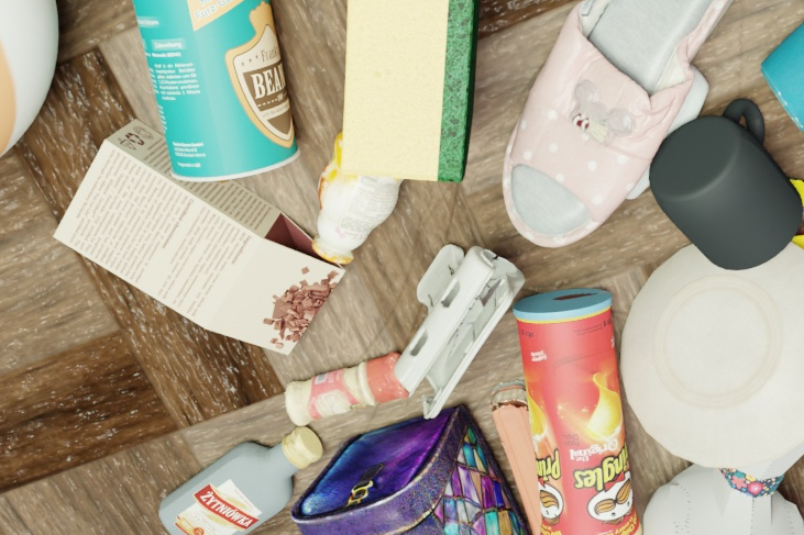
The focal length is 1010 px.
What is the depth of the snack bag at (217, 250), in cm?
82.1
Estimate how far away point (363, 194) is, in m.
0.770
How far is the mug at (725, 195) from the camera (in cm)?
76.2
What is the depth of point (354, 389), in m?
0.862
